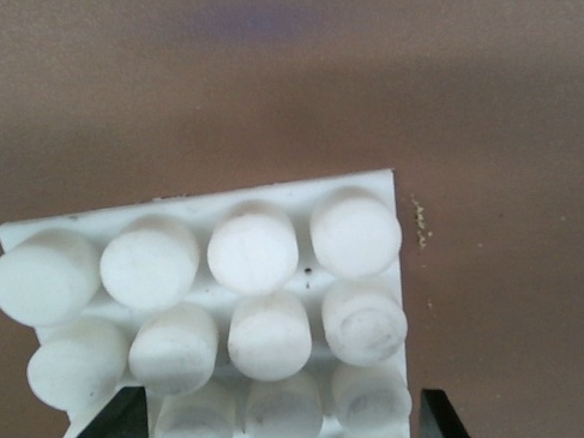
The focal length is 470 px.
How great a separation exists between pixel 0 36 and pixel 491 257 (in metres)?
0.174

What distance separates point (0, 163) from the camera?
150 mm

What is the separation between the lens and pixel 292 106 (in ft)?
0.487

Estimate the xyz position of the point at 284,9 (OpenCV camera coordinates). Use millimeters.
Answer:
(-2, -63, 140)

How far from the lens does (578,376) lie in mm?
186

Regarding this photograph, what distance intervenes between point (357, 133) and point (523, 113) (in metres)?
0.057

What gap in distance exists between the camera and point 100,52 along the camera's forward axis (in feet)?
0.463

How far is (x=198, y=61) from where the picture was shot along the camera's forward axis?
14.3 cm

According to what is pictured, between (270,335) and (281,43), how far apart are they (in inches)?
3.62

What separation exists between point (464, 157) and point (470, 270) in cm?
4.3

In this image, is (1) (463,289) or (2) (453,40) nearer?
(2) (453,40)

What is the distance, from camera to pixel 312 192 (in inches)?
6.07

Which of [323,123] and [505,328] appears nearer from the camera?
[323,123]

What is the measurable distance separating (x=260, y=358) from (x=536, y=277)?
0.108 m

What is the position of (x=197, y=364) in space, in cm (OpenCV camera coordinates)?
(-3.1, 4.8, 15.3)

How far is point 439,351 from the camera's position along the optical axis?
0.591 ft

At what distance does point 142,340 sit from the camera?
6.01 inches

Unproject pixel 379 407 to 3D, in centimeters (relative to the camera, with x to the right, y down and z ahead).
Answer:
(3.1, 6.6, 15.9)

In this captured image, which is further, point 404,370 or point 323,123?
point 404,370

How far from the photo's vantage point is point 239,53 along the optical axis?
0.469ft

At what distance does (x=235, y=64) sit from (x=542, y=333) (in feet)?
0.505
